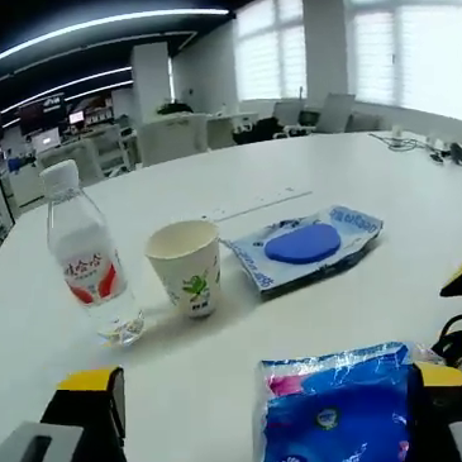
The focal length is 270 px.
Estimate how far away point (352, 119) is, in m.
2.071
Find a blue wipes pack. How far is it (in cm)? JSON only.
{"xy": [333, 412], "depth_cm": 15.6}
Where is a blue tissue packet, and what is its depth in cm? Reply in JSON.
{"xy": [274, 279], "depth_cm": 29.3}
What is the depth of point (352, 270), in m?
0.314
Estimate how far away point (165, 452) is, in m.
0.148
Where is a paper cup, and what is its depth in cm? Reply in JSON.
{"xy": [172, 242], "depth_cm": 26.3}
